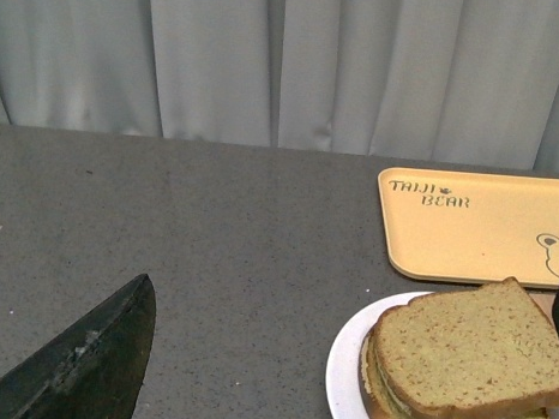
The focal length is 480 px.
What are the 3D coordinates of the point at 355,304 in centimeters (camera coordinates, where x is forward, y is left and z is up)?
(48.1, -7.7, -9.5)

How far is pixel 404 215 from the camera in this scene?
24.11 inches

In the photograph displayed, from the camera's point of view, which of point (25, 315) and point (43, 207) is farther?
point (43, 207)

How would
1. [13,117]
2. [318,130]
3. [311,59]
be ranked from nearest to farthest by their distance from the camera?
[311,59] < [318,130] < [13,117]

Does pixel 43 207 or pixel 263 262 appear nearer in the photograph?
pixel 263 262

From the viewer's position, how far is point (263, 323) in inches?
17.98

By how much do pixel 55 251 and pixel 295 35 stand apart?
0.41m

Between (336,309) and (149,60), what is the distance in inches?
18.89

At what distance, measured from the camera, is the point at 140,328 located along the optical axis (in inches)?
3.64

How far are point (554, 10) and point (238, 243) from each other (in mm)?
499

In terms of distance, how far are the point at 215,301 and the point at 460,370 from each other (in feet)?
0.80

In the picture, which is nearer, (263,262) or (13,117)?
(263,262)

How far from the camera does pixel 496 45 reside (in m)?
0.63

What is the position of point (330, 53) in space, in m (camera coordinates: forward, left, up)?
(0.661, -0.071, 0.217)

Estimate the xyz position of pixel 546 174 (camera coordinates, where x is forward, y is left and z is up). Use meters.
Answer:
(0.725, -0.418, 0.054)

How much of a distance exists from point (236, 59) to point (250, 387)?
1.522ft

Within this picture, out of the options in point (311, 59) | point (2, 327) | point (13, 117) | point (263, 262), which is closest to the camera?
point (2, 327)

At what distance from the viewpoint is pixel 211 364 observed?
0.42 m

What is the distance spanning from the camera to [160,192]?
0.65 metres

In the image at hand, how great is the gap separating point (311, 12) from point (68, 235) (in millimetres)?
412

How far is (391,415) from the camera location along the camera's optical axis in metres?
0.34

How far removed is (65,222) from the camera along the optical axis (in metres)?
0.59

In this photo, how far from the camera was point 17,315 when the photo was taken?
463 millimetres
